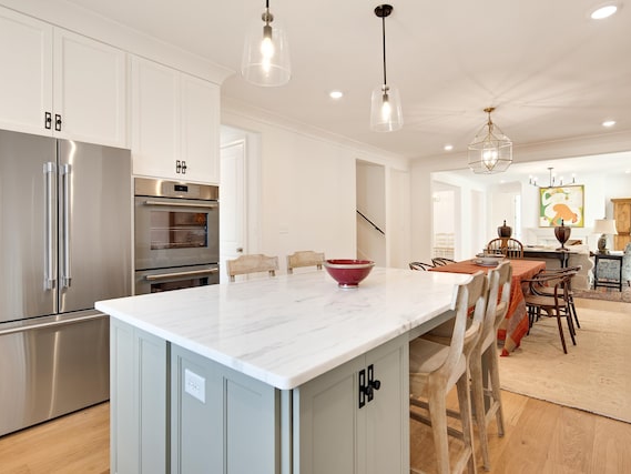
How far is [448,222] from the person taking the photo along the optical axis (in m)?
11.4

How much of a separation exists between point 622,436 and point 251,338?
91.7 inches

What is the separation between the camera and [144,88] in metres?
2.56

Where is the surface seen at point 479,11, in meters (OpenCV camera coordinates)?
(1.05, -1.44, 2.23)

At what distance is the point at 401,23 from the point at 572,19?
44.0 inches

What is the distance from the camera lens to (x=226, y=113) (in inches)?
147

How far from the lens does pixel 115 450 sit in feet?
4.93

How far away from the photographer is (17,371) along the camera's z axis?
1965 mm

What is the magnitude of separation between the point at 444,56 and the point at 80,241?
9.78 ft

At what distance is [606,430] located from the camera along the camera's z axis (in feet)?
6.75

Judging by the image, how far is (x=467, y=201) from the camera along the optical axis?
32.6ft

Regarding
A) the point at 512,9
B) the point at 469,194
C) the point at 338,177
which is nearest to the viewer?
the point at 512,9

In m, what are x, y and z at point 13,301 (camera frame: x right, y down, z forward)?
(-1.69, 0.36, 1.95)

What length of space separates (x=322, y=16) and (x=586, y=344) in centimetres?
388

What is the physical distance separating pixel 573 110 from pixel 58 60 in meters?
5.01

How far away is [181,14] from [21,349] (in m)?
2.26

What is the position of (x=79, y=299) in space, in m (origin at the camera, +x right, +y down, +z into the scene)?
(-1.48, 0.39, 2.18)

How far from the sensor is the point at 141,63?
2.55 m

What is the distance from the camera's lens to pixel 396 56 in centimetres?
280

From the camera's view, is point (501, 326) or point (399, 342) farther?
point (501, 326)

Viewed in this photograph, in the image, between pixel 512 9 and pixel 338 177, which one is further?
pixel 338 177

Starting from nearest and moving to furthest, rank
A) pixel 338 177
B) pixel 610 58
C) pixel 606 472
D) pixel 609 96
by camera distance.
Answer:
pixel 606 472 < pixel 610 58 < pixel 609 96 < pixel 338 177

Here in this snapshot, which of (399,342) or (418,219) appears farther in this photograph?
(418,219)
